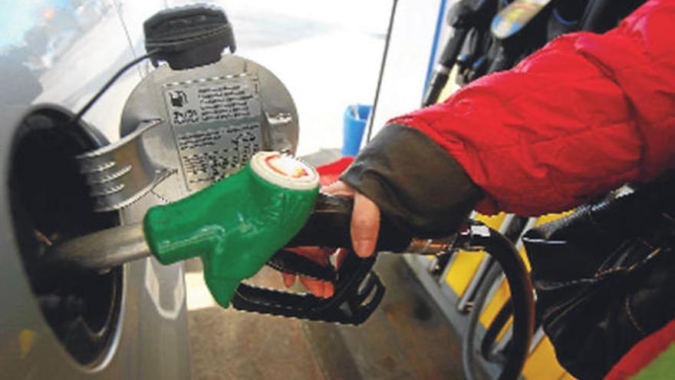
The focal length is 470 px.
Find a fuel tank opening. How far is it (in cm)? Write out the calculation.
Position in the image: (58, 221)
Opposite edges: (37, 108), (88, 364)
Size in the image = √((88 - 37)² + (364 - 108)²) = 261 px
Actual size ≈ 18.4 cm
Depth = focal length · actual size / size in the image = 470 · 18.4 / 261 = 33.1 cm
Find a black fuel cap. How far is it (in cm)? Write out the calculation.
Position in the image: (189, 36)
Opposite edges: (145, 39), (233, 33)
Size in the image = √((233 - 145)² + (39 - 33)²) = 88 px
Actual size ≈ 7.2 cm
Depth = focal length · actual size / size in the image = 470 · 7.2 / 88 = 38.5 cm
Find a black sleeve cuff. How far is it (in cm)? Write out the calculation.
Position in the image: (413, 183)
Opposite edges: (363, 150), (465, 216)
Size in the image = √((465 - 363)² + (216 - 150)²) = 121 px
Actual size ≈ 11.5 cm
Depth = focal length · actual size / size in the image = 470 · 11.5 / 121 = 44.7 cm
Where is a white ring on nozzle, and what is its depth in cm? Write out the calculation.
Position in the image: (284, 171)
Opposite edges: (251, 160), (318, 182)
Size in the image = √((318 - 251)² + (182 - 160)²) = 71 px
Actual size ≈ 4.9 cm
Depth = focal length · actual size / size in the image = 470 · 4.9 / 71 = 32.4 cm
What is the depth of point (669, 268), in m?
0.447
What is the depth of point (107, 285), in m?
0.390
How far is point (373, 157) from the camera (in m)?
0.443
